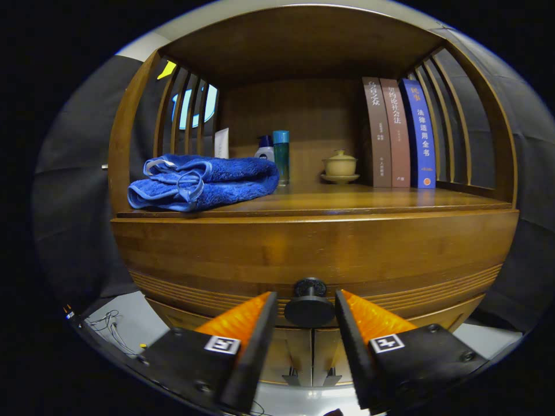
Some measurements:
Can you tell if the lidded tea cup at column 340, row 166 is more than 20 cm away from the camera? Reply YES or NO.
YES

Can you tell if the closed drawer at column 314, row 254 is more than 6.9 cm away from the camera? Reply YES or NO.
YES

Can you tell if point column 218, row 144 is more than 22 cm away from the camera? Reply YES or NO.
YES

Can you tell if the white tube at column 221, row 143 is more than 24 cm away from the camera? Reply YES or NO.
YES

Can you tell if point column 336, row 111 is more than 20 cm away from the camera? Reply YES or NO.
YES

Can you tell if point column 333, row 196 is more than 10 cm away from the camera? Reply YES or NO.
YES

